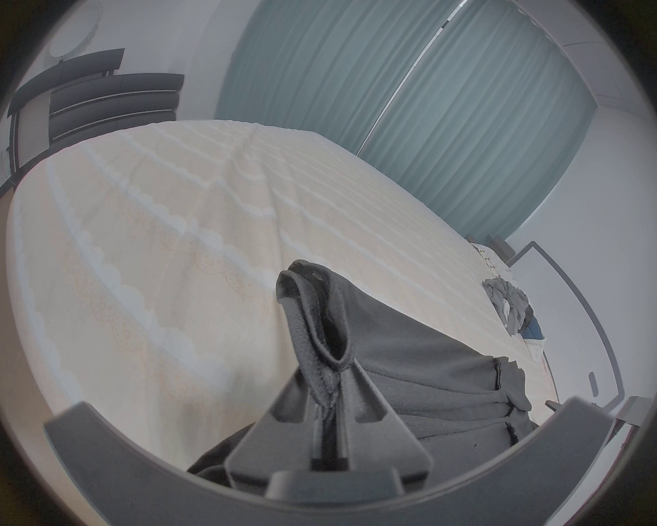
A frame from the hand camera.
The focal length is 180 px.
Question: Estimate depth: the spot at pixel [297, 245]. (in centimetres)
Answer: 20.1cm

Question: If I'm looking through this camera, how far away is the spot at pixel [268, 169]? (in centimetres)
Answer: 29.5cm

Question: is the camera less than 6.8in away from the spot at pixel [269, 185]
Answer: No

